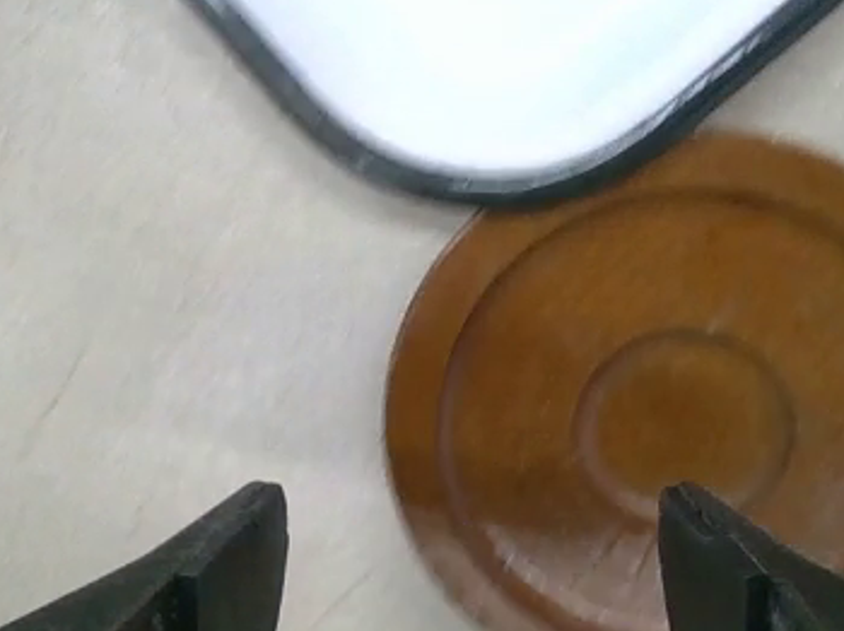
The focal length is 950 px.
Question: If x were measured rightward from the left edge, which of the brown saucer @ (739, 323) and the image centre would have the higher x, the object or the centre?
Answer: the object

Question: Swinging the camera right or left: which one points it more at the brown saucer @ (739, 323)?
Answer: right

